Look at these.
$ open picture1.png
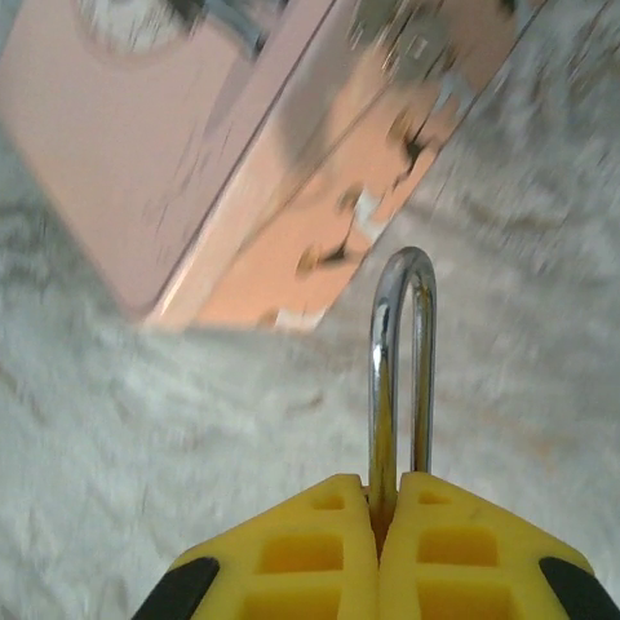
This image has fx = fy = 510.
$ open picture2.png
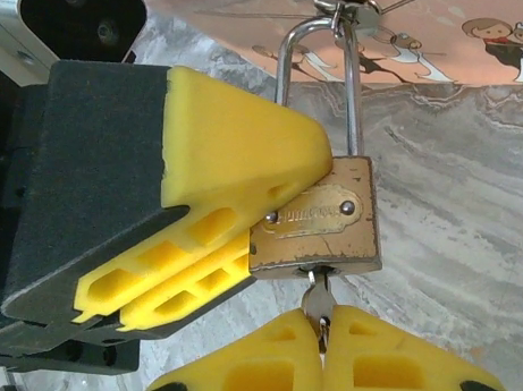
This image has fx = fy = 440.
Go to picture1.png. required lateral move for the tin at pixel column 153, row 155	Left.
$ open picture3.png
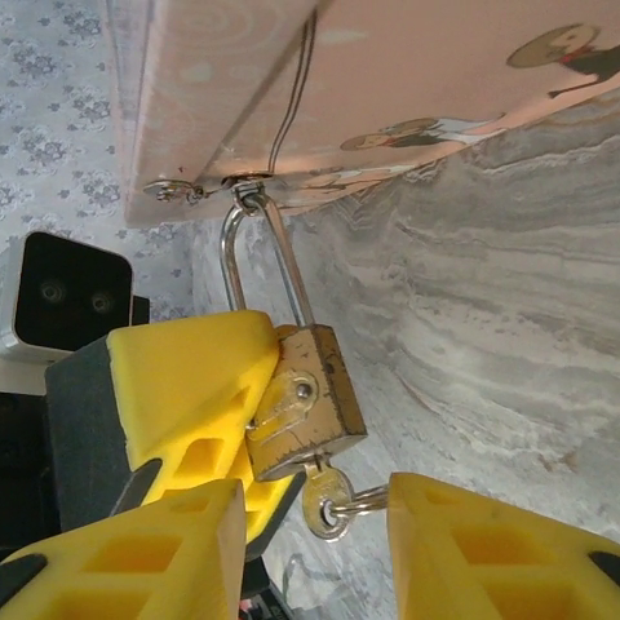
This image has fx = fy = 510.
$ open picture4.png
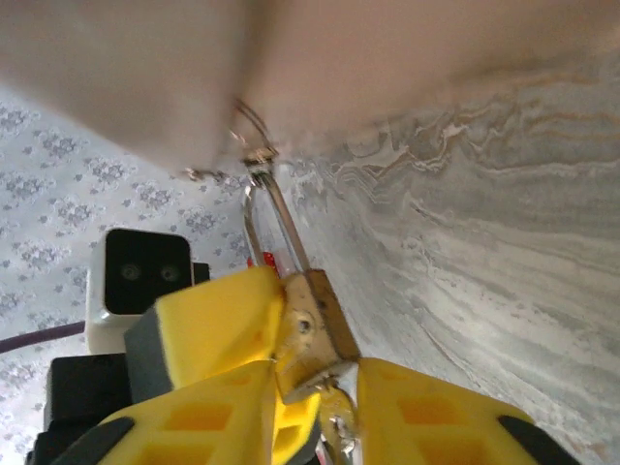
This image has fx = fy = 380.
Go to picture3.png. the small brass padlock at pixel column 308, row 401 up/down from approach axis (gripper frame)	Up 1.0 cm.
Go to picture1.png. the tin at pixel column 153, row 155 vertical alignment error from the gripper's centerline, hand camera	Up 4.8 cm.
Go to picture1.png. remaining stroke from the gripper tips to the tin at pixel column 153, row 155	10.2 cm.
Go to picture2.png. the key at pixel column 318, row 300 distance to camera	9.2 cm.
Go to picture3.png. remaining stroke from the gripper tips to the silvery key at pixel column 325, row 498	0.8 cm.
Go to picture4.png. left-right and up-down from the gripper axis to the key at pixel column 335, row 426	Right 0.5 cm; down 1.4 cm.
